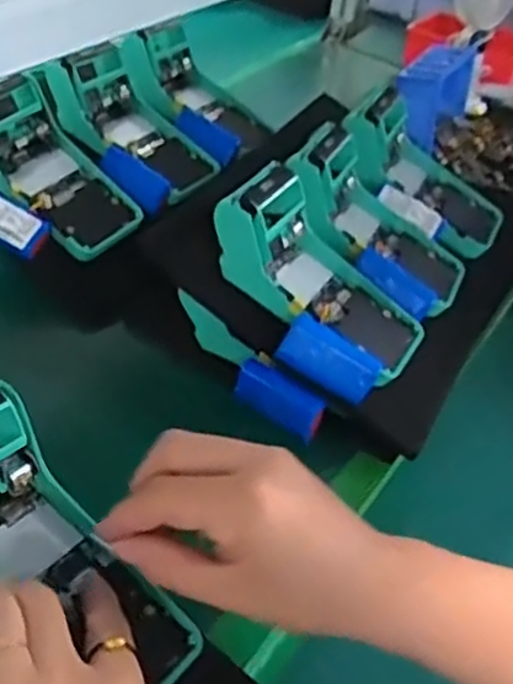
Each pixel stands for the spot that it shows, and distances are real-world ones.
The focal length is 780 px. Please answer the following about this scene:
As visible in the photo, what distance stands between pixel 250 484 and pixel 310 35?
43.85 inches

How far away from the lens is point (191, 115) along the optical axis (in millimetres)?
771

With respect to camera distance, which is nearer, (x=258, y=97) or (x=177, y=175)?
(x=177, y=175)

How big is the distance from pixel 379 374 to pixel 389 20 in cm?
101.4

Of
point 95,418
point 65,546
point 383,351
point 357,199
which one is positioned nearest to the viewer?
point 65,546

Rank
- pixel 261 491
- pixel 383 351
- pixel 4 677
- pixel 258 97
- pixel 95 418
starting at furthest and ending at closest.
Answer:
1. pixel 258 97
2. pixel 95 418
3. pixel 383 351
4. pixel 261 491
5. pixel 4 677

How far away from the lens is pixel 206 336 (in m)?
0.61

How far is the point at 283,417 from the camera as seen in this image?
1.861ft

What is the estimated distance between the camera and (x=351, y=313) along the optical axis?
591mm

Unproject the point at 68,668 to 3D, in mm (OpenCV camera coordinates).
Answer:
(-72, 125, 291)

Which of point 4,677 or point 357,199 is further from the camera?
point 357,199

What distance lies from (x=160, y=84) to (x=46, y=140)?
0.15 m

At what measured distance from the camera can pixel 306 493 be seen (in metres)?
0.33

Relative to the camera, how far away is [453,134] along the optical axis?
3.184 feet

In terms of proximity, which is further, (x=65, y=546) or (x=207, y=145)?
(x=207, y=145)

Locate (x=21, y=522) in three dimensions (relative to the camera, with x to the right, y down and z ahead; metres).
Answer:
(-0.119, 0.091, 0.388)

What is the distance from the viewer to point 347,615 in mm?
324

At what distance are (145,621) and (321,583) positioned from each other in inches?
3.98

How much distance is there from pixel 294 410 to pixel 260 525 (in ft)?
0.83

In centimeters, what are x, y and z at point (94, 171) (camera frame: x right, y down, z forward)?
(-14.5, -15.2, 69.9)

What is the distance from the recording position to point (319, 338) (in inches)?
21.06

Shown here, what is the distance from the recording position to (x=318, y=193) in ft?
2.00

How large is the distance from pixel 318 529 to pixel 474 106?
2.938 ft
